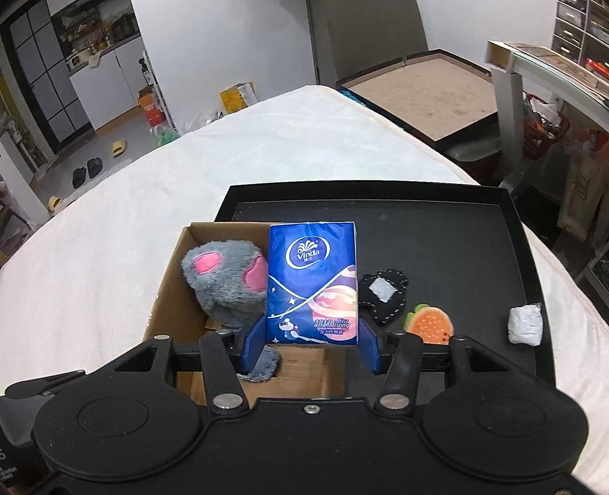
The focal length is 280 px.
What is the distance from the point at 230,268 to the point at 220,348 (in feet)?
0.536

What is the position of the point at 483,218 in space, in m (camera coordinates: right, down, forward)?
(0.246, -0.046, 0.351)

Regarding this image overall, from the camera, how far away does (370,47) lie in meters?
0.677

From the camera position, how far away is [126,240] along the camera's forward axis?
42.9 cm

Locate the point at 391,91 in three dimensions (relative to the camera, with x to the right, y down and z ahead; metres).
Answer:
(0.199, -0.398, 0.613)

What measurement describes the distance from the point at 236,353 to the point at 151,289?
1.093 ft

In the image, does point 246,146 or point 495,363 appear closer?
point 495,363

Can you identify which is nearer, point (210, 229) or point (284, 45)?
point (210, 229)

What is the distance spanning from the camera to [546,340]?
0.224m

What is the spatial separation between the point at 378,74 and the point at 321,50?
3.247 feet

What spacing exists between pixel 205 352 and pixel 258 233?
0.192 metres

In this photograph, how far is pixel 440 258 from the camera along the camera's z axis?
32.6 centimetres

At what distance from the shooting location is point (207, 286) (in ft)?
0.772

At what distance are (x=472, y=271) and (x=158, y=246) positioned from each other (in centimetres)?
45.6

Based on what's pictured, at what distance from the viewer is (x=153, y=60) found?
1037 mm

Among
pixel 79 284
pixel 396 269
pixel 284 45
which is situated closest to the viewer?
pixel 396 269

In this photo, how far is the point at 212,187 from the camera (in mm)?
475

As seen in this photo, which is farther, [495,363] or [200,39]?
[200,39]

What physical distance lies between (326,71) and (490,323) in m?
1.660

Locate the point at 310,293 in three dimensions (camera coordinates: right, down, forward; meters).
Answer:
(-0.001, 0.021, 0.137)

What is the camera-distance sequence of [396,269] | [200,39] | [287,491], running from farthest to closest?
[200,39]
[396,269]
[287,491]

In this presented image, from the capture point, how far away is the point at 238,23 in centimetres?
110.3

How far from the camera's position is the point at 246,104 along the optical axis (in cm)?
137.8
